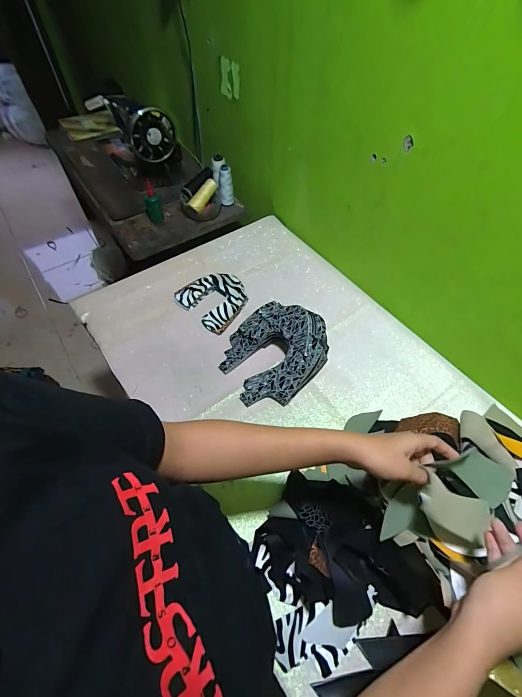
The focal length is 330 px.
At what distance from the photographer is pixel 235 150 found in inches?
40.32

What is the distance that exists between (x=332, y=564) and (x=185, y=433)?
0.291 m

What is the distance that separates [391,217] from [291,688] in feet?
2.640

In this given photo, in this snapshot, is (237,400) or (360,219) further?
(360,219)

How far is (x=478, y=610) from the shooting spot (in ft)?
0.930

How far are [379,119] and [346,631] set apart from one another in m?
0.817

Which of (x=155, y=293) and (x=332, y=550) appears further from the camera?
(x=155, y=293)

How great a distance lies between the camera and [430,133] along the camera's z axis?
529 millimetres

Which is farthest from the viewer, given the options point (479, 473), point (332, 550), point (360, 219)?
point (360, 219)

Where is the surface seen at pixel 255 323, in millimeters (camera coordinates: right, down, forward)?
(-11, -54, 701)

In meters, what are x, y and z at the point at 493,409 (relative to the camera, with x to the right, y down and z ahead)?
(0.455, 0.118, 0.642)

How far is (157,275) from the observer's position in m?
0.834

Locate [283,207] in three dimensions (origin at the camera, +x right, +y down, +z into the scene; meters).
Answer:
(0.068, -0.423, 0.982)

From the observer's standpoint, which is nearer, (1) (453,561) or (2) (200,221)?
(1) (453,561)

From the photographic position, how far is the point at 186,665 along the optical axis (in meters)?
0.187

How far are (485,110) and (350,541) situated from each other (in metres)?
0.627

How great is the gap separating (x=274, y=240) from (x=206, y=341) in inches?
15.14

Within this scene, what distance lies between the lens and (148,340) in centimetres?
73.6

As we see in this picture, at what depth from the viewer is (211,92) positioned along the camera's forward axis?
94.2 cm

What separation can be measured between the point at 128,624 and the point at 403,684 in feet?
0.819

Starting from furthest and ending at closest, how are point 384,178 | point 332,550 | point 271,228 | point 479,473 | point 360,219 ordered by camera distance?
point 271,228 > point 360,219 > point 384,178 > point 332,550 > point 479,473

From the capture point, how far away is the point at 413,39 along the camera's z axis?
0.486 meters

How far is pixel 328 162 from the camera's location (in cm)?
72.5
